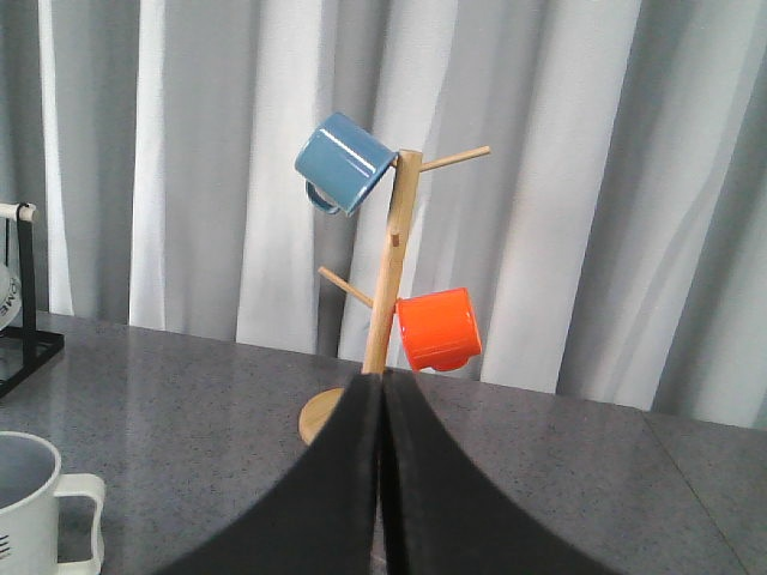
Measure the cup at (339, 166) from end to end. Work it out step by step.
True span ≈ 6.8 cm
Edge pixels: (307, 143), (369, 189)
Span in the image = √((369 − 307)² + (189 − 143)²) = 77 px
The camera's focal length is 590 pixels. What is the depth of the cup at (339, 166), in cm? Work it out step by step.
Depth = focal length × true span ÷ span in the image = 590 × 6.8 ÷ 77 = 52.1 cm
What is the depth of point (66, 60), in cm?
64.0
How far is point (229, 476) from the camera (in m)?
0.51
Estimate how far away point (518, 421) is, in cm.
66.7
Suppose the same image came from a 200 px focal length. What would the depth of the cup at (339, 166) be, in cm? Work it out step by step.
Depth = focal length × true span ÷ span in the image = 200 × 6.8 ÷ 77 = 17.7 cm
